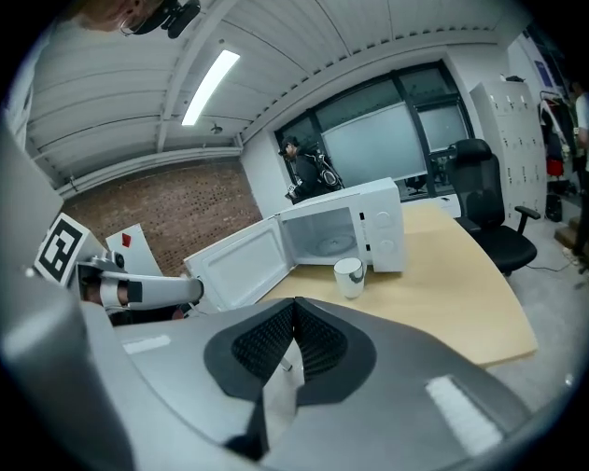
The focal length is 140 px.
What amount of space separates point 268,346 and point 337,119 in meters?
3.08

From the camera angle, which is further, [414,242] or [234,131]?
[234,131]

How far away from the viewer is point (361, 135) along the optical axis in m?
1.98

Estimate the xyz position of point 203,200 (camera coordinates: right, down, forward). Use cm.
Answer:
(-174.7, -65.1, 238.2)

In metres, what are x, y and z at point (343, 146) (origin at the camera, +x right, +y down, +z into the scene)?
(0.881, -1.617, 2.229)

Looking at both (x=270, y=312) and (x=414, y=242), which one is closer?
(x=270, y=312)

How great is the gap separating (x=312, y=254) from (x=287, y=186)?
7.936 feet

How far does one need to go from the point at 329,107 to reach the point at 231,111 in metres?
1.79

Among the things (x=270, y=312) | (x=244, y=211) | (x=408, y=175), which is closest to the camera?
(x=270, y=312)

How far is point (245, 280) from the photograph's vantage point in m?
0.45

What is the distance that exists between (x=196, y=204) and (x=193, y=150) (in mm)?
996

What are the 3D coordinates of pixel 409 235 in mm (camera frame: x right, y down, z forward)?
(478, 2, 489)

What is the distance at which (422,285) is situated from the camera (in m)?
0.28

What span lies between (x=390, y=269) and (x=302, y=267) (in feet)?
1.12

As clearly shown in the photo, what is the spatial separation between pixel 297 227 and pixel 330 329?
1.916 feet

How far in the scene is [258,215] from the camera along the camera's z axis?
3302 mm

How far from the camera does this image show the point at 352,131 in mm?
2027

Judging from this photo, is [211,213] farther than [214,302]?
Yes

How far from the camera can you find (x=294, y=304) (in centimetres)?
9.9

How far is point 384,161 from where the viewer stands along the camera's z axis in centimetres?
197.8

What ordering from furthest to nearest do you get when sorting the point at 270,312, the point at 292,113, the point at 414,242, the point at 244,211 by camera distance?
the point at 244,211 → the point at 292,113 → the point at 414,242 → the point at 270,312

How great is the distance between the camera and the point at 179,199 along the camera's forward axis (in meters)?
2.06

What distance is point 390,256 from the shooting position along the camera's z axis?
0.35 meters
